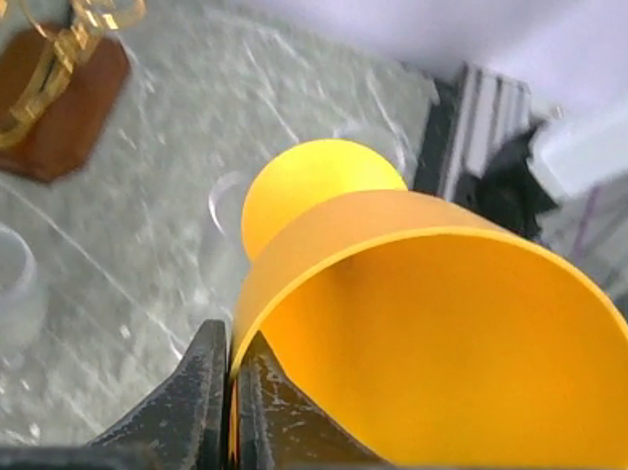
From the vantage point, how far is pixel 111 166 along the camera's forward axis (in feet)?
2.075

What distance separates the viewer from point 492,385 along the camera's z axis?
172mm

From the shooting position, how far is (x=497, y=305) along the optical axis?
172 millimetres

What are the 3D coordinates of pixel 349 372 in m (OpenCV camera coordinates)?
(0.011, 0.043, 0.196)

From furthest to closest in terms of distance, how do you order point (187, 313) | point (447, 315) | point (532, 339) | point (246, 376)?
point (187, 313) > point (447, 315) > point (532, 339) > point (246, 376)

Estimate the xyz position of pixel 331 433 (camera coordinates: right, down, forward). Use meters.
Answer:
(0.002, 0.027, 0.084)

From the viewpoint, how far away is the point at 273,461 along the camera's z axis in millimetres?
71

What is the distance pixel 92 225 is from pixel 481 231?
0.533 metres

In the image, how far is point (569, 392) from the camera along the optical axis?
0.496 feet

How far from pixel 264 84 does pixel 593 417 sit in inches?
26.17

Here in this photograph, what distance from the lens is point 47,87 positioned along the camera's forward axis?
58.8 centimetres

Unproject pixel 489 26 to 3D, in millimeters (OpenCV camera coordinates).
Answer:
(218, -263, 830)

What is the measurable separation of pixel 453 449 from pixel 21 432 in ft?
1.372

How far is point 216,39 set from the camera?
0.775 metres

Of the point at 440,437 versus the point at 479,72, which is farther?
the point at 479,72

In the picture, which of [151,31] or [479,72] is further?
[479,72]

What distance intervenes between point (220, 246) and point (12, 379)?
0.239m

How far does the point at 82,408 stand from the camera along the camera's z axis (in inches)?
19.61

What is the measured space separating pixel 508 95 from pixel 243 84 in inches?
14.31

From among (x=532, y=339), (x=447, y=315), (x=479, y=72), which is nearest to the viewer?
(x=532, y=339)

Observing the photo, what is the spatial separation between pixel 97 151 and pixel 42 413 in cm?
27.7

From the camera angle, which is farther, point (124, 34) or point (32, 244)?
point (124, 34)

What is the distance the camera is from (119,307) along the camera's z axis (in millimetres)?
555
